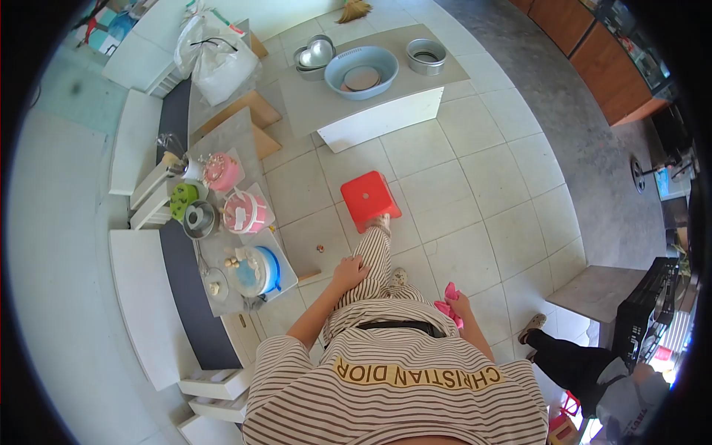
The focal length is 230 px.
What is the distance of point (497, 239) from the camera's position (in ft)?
3.950

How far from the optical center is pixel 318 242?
4.513 ft

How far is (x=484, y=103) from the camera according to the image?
1196 millimetres

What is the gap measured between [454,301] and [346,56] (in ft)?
3.614

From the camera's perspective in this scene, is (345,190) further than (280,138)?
No

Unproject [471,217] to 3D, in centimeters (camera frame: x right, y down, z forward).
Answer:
(68.0, -7.5, 122.8)

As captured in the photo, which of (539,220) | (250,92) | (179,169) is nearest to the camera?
(179,169)

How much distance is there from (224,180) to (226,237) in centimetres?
26.6

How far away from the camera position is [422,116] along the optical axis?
1.207 meters

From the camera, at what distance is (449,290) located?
2.281ft

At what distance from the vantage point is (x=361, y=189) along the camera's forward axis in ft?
3.595

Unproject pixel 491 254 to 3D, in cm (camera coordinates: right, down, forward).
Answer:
(80.9, 14.8, 119.2)

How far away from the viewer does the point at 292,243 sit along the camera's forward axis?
55.37 inches

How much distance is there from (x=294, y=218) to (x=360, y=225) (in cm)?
48.7

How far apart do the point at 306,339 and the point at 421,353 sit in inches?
9.28

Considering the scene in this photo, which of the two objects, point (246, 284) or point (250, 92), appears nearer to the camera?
point (246, 284)

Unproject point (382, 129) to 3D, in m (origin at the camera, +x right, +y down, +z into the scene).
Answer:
(0.148, -0.589, 1.243)

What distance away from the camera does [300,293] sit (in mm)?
1393

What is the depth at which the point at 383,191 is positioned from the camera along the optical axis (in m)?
1.096

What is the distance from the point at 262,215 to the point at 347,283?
1.837 ft

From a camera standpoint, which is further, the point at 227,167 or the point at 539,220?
the point at 539,220

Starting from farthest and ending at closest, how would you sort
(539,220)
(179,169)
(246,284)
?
(539,220), (179,169), (246,284)

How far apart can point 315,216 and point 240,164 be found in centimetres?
57.4
